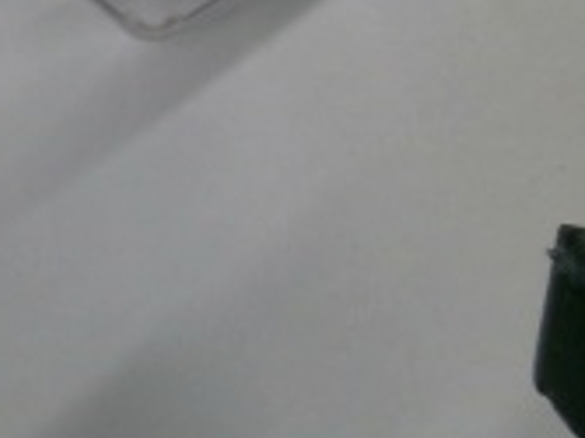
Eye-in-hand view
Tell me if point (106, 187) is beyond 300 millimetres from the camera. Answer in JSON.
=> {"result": false}
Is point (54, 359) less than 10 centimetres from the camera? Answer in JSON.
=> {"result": false}
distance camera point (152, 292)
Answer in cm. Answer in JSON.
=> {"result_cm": 15.7}
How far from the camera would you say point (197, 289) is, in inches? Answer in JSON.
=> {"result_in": 6.3}
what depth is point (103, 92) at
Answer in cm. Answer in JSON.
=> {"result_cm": 18.3}
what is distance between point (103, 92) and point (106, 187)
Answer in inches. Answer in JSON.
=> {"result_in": 1.1}
